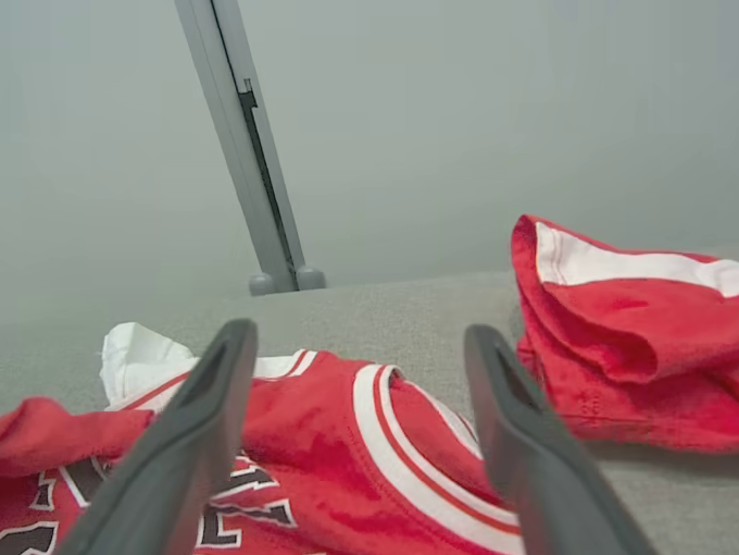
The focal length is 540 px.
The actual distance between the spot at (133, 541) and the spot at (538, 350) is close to 23 centimetres.
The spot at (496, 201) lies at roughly 71 centimetres from the camera.
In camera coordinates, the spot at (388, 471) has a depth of 22 centimetres.
